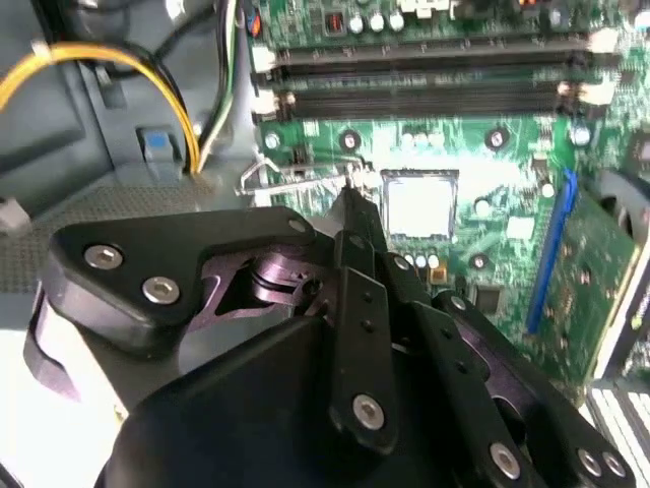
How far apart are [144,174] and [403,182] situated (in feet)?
0.491

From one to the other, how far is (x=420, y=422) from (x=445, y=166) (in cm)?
16.3

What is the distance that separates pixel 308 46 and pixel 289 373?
0.561 feet

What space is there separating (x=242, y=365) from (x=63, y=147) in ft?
0.711

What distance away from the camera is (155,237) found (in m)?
0.085

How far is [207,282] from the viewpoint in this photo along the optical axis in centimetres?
9.7

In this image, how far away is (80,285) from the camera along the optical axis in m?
0.067

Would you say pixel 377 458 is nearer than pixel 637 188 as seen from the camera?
Yes

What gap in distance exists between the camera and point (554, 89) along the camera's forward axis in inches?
7.18

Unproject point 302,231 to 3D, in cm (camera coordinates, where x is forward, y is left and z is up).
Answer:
(11.8, 0.6, 0.3)

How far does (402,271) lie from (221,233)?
0.059 meters

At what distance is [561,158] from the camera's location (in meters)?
0.202

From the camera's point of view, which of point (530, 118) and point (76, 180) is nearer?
point (530, 118)

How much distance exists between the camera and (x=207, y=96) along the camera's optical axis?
0.227 m

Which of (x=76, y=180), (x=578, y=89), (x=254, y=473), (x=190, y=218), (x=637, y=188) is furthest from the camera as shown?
(x=76, y=180)

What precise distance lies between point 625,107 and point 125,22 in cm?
25.6

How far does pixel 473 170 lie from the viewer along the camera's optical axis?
21.3cm

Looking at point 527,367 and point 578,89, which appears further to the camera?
point 578,89

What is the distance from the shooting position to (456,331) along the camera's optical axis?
3.94 inches

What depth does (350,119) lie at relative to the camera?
0.682 feet

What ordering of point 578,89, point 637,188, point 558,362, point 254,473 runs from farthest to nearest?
1. point 558,362
2. point 578,89
3. point 637,188
4. point 254,473

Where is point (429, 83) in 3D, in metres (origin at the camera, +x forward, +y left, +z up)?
(0.193, -0.051, 0.075)

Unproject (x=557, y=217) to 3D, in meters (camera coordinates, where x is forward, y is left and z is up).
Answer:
(0.210, -0.123, 0.012)
